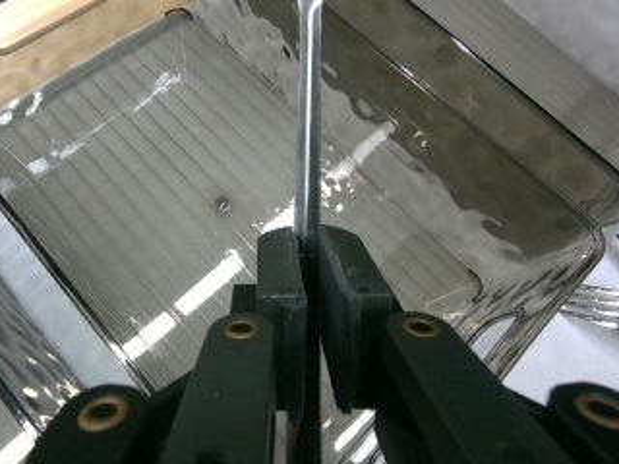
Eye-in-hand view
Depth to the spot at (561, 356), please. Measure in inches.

It's roughly 8.9 in from the lens.

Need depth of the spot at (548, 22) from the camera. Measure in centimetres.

Estimated at 30.0 cm.

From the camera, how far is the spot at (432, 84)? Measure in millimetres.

Roughly 206 mm.

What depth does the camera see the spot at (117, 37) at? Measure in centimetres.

Approximately 25.0 cm.

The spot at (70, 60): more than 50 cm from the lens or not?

No

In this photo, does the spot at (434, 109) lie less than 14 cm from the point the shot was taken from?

No

